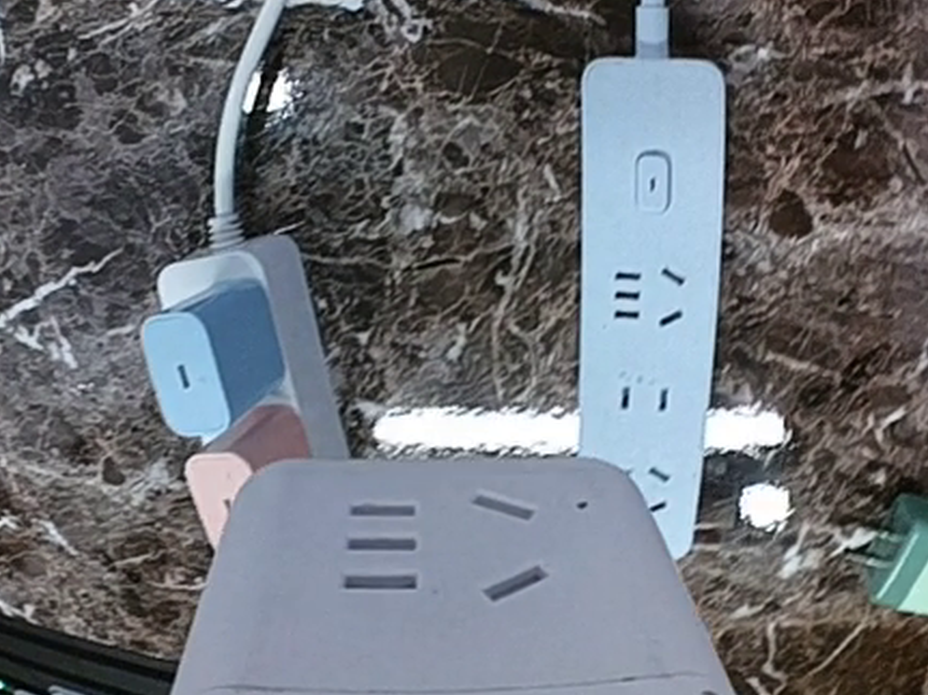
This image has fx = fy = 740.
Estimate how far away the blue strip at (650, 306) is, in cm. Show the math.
Physical span ≈ 4.4 cm
Opposite edges: (579, 305), (717, 307)
Span in the image = √((717 − 579)² + (307 − 305)²) = 138 px
Depth = focal length × physical span / span in the image = 740 × 4.4 / 138 = 23.6 cm
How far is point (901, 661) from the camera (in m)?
0.274
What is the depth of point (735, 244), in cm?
24.0
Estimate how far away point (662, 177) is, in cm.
21.2
